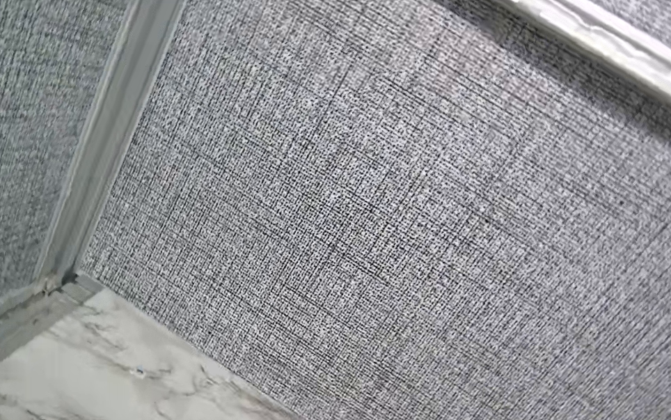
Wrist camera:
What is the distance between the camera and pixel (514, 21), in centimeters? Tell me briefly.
The camera is 49.1 cm from pixel (514, 21).
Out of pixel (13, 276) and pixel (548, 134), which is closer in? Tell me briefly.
pixel (13, 276)
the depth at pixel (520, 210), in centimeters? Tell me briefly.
I'd estimate 52.3 cm.
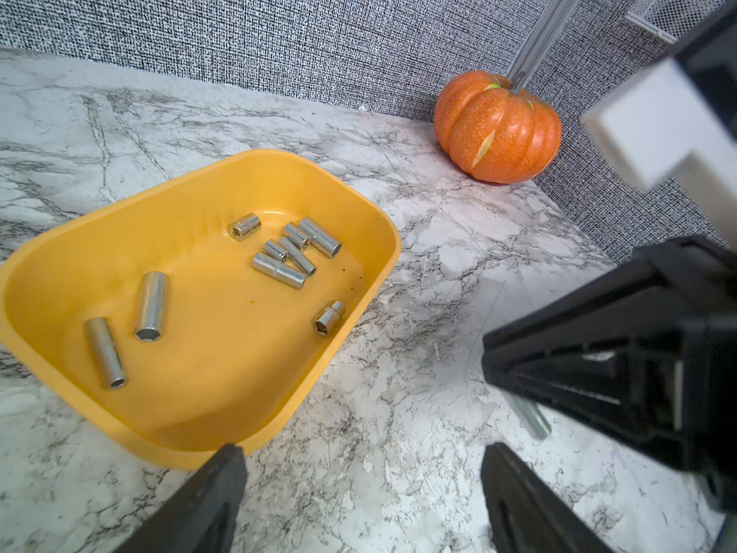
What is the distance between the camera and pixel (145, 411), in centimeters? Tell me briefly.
The camera is 17.6 cm from pixel (145, 411).
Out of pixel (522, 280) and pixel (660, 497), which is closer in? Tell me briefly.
pixel (660, 497)
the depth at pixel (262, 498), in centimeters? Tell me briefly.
I'd estimate 17.5 cm.
